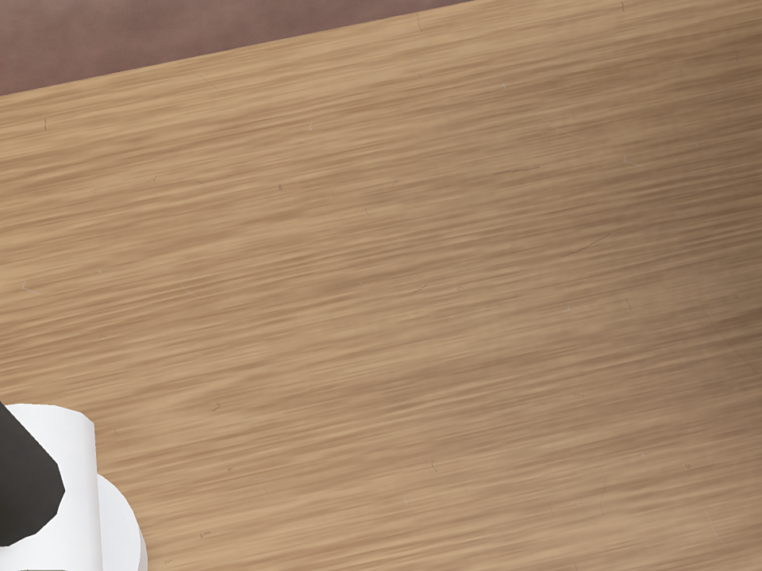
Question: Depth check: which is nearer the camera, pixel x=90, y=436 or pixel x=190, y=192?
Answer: pixel x=90, y=436

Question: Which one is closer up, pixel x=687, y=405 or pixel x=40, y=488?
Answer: pixel x=40, y=488

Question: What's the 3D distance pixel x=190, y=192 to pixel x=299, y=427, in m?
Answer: approximately 0.139 meters

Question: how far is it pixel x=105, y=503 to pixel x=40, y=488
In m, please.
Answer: approximately 0.110 meters

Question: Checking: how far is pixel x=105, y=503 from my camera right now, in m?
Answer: approximately 0.834 meters

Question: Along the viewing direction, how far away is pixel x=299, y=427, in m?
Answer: approximately 0.886 meters

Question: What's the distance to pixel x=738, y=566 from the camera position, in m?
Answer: approximately 0.856 meters

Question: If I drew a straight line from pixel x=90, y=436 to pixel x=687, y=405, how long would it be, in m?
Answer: approximately 0.289 meters

